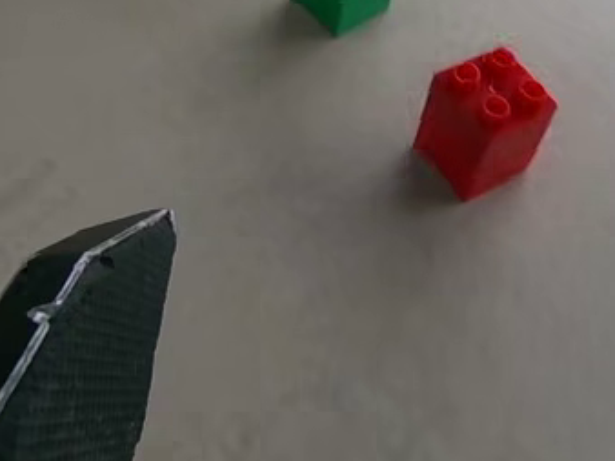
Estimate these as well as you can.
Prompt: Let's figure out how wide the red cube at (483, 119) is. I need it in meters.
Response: 0.047 meters

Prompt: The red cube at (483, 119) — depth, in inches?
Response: 8.8 inches

